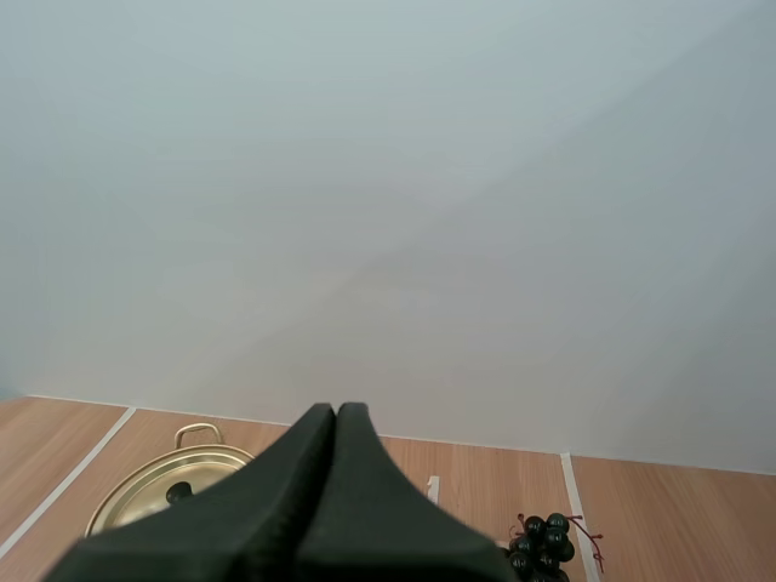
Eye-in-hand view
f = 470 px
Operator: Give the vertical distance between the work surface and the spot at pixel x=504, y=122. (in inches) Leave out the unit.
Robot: 15.8
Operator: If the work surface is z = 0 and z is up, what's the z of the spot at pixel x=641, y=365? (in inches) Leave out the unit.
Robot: 5.8
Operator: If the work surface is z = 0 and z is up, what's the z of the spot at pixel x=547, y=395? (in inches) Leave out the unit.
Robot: 3.6
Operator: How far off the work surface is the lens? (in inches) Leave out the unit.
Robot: 18.4
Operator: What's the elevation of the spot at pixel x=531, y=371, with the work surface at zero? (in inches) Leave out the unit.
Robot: 5.0
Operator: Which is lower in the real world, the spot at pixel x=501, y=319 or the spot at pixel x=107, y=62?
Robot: spot at pixel x=501, y=319
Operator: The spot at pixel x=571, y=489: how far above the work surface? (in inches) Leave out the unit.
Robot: 0.0
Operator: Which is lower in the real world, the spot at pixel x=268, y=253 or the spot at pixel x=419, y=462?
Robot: spot at pixel x=419, y=462
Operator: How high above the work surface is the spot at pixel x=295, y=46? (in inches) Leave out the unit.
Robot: 18.4
